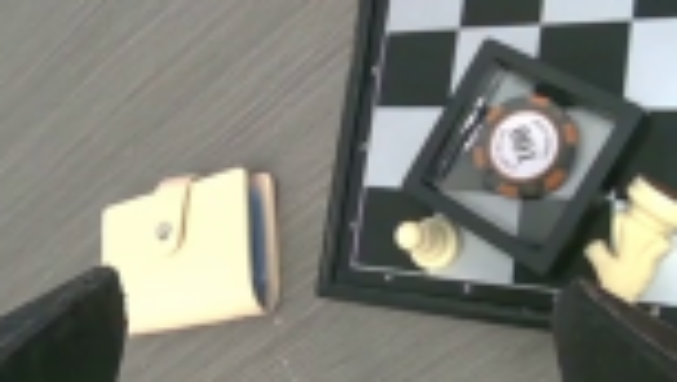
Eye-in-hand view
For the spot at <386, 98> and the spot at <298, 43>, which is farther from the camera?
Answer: The spot at <298, 43>.
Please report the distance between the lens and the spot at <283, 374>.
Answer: 37.1 cm.
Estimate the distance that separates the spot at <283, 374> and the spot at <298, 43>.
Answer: 17.5 cm.
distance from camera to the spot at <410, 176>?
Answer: 30.7 cm.
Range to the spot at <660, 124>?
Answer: 27.0 cm.
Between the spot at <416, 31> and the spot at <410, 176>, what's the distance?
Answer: 7.0 cm.
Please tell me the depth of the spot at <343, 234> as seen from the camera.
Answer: 32.8 cm.
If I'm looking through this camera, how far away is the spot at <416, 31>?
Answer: 33.4 cm.
